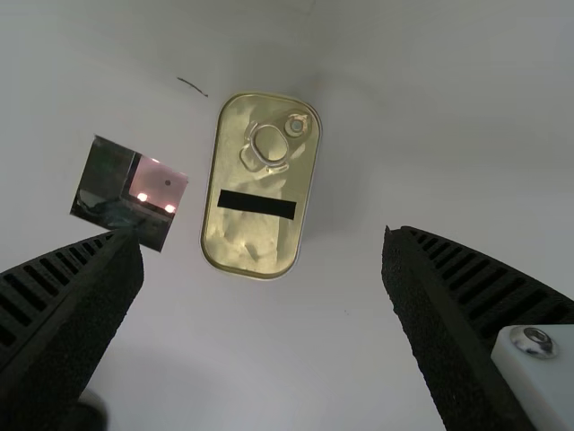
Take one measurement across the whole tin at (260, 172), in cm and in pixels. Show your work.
Actual size ≈ 10.6 cm
Edges: (242, 275), (275, 95)
Size in pixels = √((275 - 242)² + (275 - 95)²) = 183 px
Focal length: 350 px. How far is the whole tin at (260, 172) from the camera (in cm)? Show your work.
Depth = focal length · actual size / size in pixels = 350 · 10.6 / 183 = 20.3 cm
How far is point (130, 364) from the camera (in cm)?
26.8
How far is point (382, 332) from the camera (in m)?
0.26
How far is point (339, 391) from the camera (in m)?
0.27
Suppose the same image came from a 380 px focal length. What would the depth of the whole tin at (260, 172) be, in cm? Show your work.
Depth = focal length · actual size / size in pixels = 380 · 10.6 / 183 = 22.0 cm
